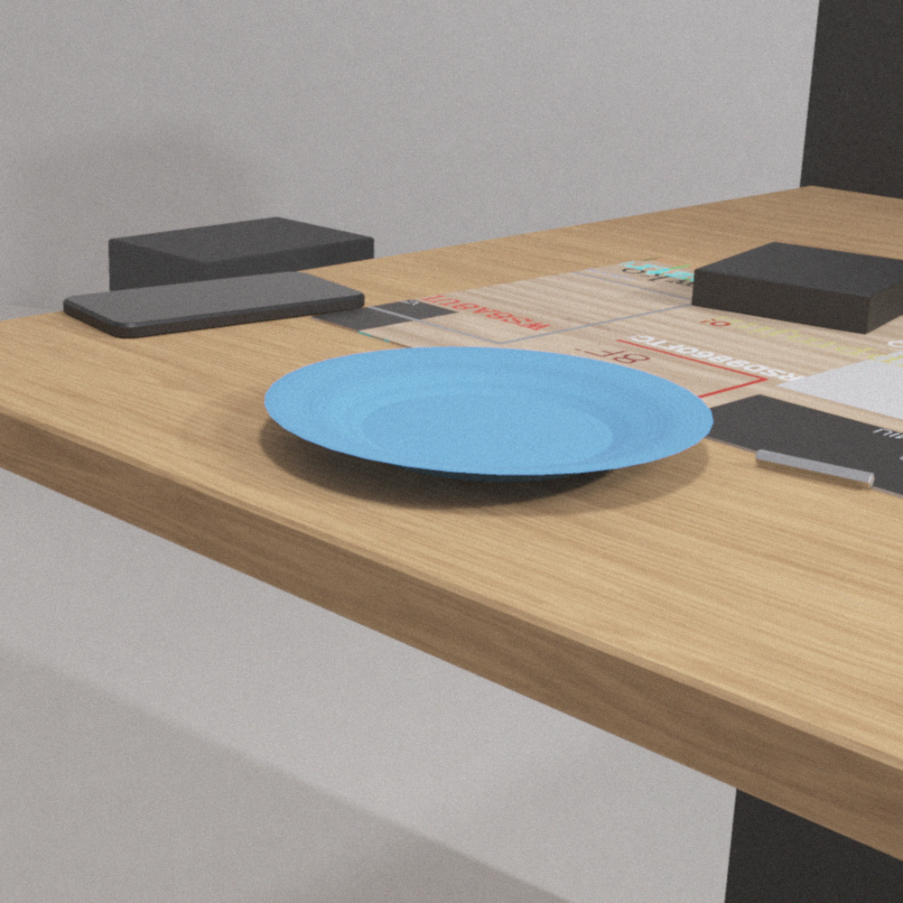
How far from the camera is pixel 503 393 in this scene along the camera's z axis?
2.352 ft

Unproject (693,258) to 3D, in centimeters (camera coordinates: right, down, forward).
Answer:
(16.0, -12.8, 106.6)

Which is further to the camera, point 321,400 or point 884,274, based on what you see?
point 884,274

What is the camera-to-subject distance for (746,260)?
0.945 meters

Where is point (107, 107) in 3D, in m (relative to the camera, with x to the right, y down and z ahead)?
(-0.890, -0.887, 4.158)

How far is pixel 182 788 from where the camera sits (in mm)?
1993

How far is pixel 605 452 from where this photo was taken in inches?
25.08

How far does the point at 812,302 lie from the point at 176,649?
5.406 feet

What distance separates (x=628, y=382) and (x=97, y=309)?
290mm

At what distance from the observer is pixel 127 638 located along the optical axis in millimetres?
2399

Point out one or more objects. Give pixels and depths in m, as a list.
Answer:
- plate (488, 412): 0.690 m

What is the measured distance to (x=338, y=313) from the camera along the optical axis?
0.871 metres

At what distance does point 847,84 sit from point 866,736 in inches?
40.61

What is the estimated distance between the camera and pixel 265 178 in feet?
13.503

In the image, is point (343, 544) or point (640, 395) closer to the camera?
point (343, 544)

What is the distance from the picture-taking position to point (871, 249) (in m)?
1.122

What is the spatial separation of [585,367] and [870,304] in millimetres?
218

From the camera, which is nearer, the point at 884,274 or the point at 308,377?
the point at 308,377
